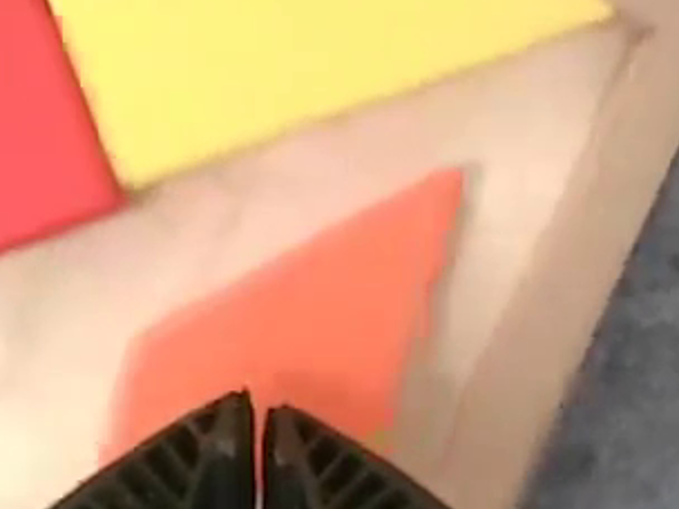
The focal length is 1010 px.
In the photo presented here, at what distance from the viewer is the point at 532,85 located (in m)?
0.145

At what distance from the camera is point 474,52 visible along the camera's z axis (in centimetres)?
14.0

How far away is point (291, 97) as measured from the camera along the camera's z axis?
13.8 cm

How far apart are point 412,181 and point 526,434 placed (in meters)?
0.038

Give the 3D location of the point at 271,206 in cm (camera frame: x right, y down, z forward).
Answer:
(-1.0, -0.7, 14.2)

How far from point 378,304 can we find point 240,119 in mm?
32

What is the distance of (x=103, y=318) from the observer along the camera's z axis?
0.140 metres

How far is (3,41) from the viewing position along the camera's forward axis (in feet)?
0.437

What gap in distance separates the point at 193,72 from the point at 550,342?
0.062 metres

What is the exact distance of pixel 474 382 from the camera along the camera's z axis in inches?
5.66

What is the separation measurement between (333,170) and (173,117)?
0.024 meters

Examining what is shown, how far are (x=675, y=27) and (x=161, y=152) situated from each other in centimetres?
7.3

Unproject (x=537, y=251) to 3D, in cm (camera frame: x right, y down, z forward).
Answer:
(2.8, 0.0, 14.5)

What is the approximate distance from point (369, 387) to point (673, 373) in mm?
44

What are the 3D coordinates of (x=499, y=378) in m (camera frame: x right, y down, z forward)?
(0.022, 0.017, 0.143)

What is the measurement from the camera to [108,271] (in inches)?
5.52

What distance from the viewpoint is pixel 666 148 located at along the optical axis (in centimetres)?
14.3

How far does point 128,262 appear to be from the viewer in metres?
0.140
